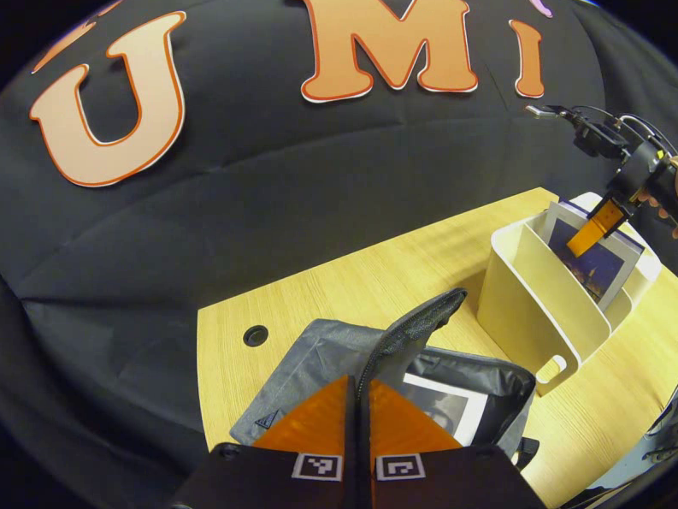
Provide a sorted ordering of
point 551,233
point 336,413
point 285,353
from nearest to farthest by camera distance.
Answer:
point 336,413 → point 551,233 → point 285,353

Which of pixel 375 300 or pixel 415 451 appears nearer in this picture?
pixel 415 451

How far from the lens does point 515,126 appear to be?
0.541 meters

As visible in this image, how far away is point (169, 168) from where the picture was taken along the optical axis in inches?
13.86

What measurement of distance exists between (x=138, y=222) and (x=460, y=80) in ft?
2.250

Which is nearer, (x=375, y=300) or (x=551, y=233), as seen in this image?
(x=551, y=233)

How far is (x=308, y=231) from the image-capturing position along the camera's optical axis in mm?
554

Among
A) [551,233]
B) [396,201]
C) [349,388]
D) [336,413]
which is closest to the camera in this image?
[336,413]

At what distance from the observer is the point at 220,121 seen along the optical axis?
334 mm

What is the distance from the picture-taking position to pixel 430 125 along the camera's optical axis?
18.72 inches

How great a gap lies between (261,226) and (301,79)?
0.307 m

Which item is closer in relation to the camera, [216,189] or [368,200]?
[216,189]

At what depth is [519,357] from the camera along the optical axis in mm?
336

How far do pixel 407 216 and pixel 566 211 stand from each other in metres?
0.380

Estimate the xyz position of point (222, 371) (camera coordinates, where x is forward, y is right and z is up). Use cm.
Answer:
(45.3, -23.0, -25.4)

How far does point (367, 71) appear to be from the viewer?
35.5cm

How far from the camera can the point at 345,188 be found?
0.515m

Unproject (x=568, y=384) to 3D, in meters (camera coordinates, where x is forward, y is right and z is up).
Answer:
(0.276, 0.374, -0.235)

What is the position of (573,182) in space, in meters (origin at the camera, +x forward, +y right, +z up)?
(0.794, 0.971, 0.365)

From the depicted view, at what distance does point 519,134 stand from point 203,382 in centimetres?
102.0

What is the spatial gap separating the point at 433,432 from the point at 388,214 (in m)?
0.564

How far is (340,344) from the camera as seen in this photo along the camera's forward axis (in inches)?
16.75

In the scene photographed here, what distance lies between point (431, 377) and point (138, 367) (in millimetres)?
743
